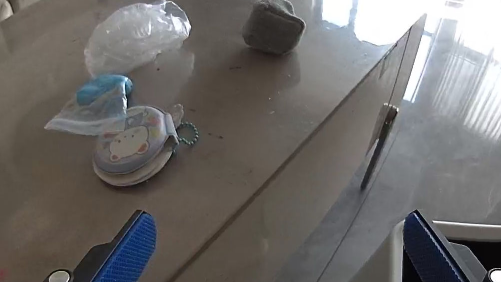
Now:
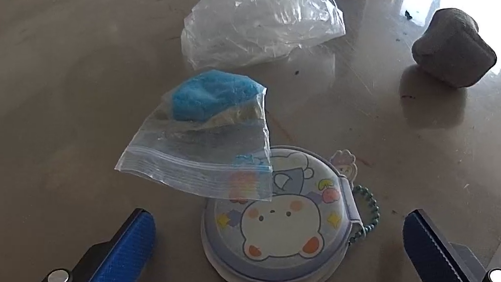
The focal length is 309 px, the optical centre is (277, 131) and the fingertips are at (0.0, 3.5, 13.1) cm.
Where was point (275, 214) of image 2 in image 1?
[126, 138]
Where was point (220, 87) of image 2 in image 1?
[101, 82]
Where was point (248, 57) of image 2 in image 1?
[126, 65]
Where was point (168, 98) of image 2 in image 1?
[75, 95]
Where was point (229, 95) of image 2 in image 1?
[106, 85]
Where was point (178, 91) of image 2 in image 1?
[80, 89]
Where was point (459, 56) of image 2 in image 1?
[269, 29]
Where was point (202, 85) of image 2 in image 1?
[92, 83]
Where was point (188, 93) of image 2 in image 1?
[85, 88]
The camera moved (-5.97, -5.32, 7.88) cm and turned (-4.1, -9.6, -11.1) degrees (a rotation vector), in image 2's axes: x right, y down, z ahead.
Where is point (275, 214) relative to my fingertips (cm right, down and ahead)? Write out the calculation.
Same point in image 1: (126, 138)
Lens distortion: large, but it has little effect on this depth
Corrected for the turn = (126, 138) rotated by (4.1, 9.6, 11.1) degrees = (188, 94)
Disparity in y = 94 - 214 = -120 px
Pixels from centre = 94 - 131 = -37 px
Depth = (focal length × move down - pixels from centre × move ahead) / disparity = (309 × (-5.32) - (-37) × 7.88) / (-120) = (-1643.88 - (-291.56)) / (-120) = -1352.32 / (-120) = 11.3 cm
Right of the camera = (x - centre x) × depth / focal length = (275 - 277) × 11.3 / 309 = -0.1 cm
Down from the camera = (y - centre y) × depth / focal length = (214 - 131) × 11.3 / 309 = 3.0 cm
From the fingertips = (right, down, depth) - fingertips = (-0.1, 3.0, 11.3) - (0.0, 3.5, 13.1) = (-0.1, -0.5, -1.8) cm
Between the fingers? yes
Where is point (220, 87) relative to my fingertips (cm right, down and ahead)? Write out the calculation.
Same point in image 1: (101, 82)
Lens distortion: too large to triangulate
Depth ≈ 14.0 cm
Right of the camera = (x - centre x) × depth / focal length = (220 - 277) × 14.0 / 309 = -2.6 cm
Down from the camera = (y - centre y) × depth / focal length = (87 - 131) × 14.0 / 309 = -2.0 cm
From the fingertips = (right, down, depth) - fingertips = (-2.6, -2.0, 14.0) - (0.0, 3.5, 13.1) = (-2.6, -5.5, 0.9) cm
Between the fingers? no
